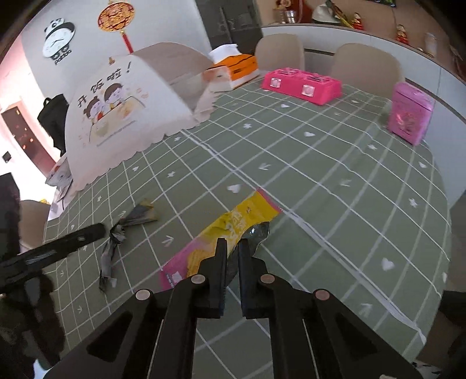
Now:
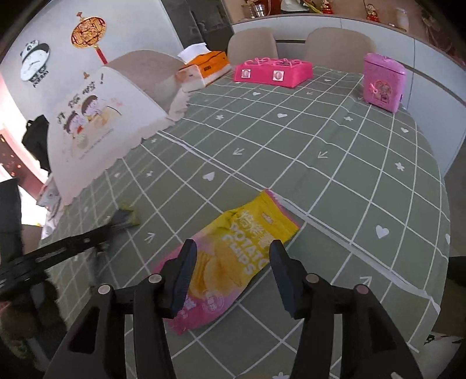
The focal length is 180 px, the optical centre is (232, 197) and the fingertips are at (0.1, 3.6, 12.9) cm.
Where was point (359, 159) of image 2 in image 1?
[377, 191]
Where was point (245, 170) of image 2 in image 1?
[270, 187]
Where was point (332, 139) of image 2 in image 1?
[355, 167]
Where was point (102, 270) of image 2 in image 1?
[113, 265]
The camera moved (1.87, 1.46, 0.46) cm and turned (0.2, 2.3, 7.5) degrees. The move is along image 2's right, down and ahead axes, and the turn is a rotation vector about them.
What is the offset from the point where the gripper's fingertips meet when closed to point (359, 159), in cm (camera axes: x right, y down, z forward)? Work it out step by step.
Match in image 1: (377, 191)
Lens distortion: too large to triangulate
Depth by eye: about 16.3 cm
Right of the camera: about 14.5 cm
Down from the camera: about -4.3 cm
Offset = (right, down, depth) - fingertips = (14.5, -4.3, 16.3) - (0.1, 3.6, 12.9) = (14.4, -7.9, 3.4) cm
Between the fingers? no
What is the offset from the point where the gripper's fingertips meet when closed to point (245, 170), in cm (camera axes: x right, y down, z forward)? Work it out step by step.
Match in image 1: (270, 187)
Lens distortion: small
With the camera's turn undone = (270, 187) rotated by (-0.2, -2.3, -7.5) degrees = (261, 183)
Parallax in x = 261 - 245 = 16 px
Pixels from centre = 261 - 232 = 29 px
Depth = (focal length * move right - pixels from centre * move ahead) / parallax = (180 * 1.87 - 29 * 0.46) / 16 = (336.6 - 13.34) / 16 = 323.26 / 16 = 20.2 cm
Right of the camera = (x - centre x) * depth / focal length = (245 - 232) * 20.2 / 180 = 1.5 cm
Down from the camera = (y - centre y) * depth / focal length = (170 - 197) * 20.2 / 180 = -3.0 cm
Offset = (right, down, depth) - fingertips = (1.5, -3.0, 20.2) - (0.1, 3.6, 12.9) = (1.4, -6.6, 7.3) cm
Between the fingers? no
